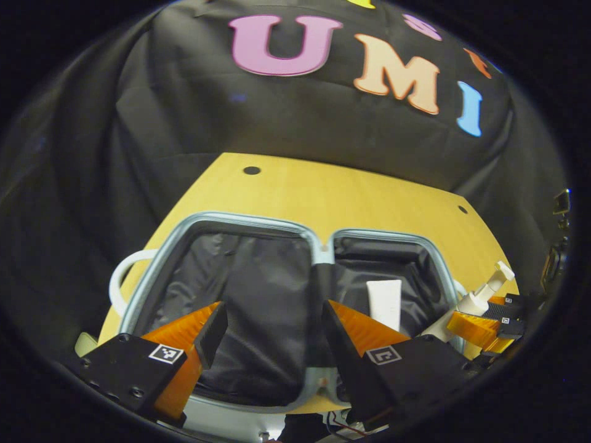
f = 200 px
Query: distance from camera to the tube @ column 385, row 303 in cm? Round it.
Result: From the viewpoint of this photo, the tube @ column 385, row 303 is 26 centimetres away.
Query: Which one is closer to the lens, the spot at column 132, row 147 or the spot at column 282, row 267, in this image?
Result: Of the spot at column 132, row 147 and the spot at column 282, row 267, the lower depth value goes to the spot at column 282, row 267.
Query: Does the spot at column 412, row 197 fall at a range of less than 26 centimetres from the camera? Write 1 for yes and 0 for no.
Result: 0
